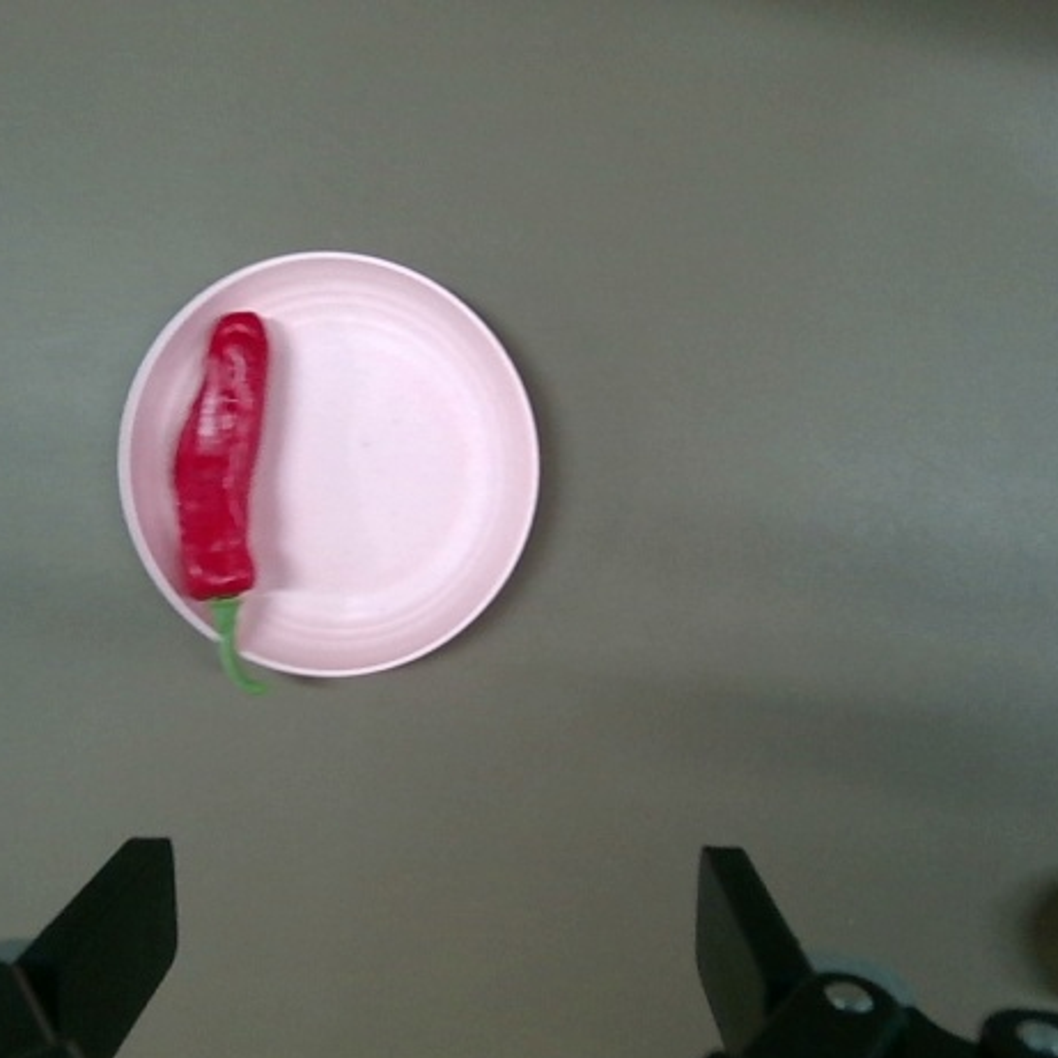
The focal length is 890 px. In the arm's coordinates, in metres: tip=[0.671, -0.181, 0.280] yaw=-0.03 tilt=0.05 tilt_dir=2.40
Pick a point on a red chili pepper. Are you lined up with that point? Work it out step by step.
Red chili pepper: at (223, 425)
Going straight down, the gripper lands at: (496, 654)
Error right in the picture ≈ -0.121 m
Error up in the picture ≈ 0.113 m
Picture right, in the arm's axes = (cos(yaw), sin(yaw)) = (cos(-0.03), sin(-0.03)) = (1.000, -0.030)
Picture up, in the arm's axes = (-sin(yaw), cos(yaw)) = (0.030, 1.000)
Move = error right × picture right + error up × picture up = -0.121 × (1.000, -0.030) + 0.113 × (0.030, 1.000) = (-0.118, 0.117) m
Target = tip + move = (0.671, -0.181) + (-0.118, 0.117) = (0.553, -0.064) m
Distance to move = √((-0.118)² + 0.117²) = 0.166 m
Lined up (within 0.02 m)? 0.166 ≥ 0.02, so no
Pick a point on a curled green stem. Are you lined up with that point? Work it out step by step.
Curled green stem: at (223, 607)
Going straight down, the gripper lands at: (496, 654)
Error right in the picture ≈ -0.126 m
Error up in the picture ≈ 0.029 m
Picture right, in the arm's axes = (cos(yaw), sin(yaw)) = (cos(-0.03), sin(-0.03)) = (1.000, -0.030)
Picture up, in the arm's axes = (-sin(yaw), cos(yaw)) = (0.030, 1.000)
Move = error right × picture right + error up × picture up = -0.126 × (1.000, -0.030) + 0.029 × (0.030, 1.000) = (-0.125, 0.033) m
Target = tip + move = (0.671, -0.181) + (-0.125, 0.033) = (0.546, -0.148) m
Distance to move = √((-0.125)² + 0.033²) = 0.129 m
Lined up (within 0.02 m)? 0.129 ≥ 0.02, so no
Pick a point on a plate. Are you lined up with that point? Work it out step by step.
Plate: at (398, 460)
Going straight down, the gripper lands at: (496, 654)
Error right in the picture ≈ -0.045 m
Error up in the picture ≈ 0.097 m
Picture right, in the arm's axes = (cos(yaw), sin(yaw)) = (cos(-0.03), sin(-0.03)) = (1.000, -0.030)
Picture up, in the arm's axes = (-sin(yaw), cos(yaw)) = (0.030, 1.000)
Move = error right × picture right + error up × picture up = -0.045 × (1.000, -0.030) + 0.097 × (0.030, 1.000) = (-0.042, 0.098) m
Target = tip + move = (0.671, -0.181) + (-0.042, 0.098) = (0.629, -0.083) m
Distance to move = √((-0.042)² + 0.098²) = 0.107 m
Lined up (within 0.02 m)? 0.107 ≥ 0.02, so no
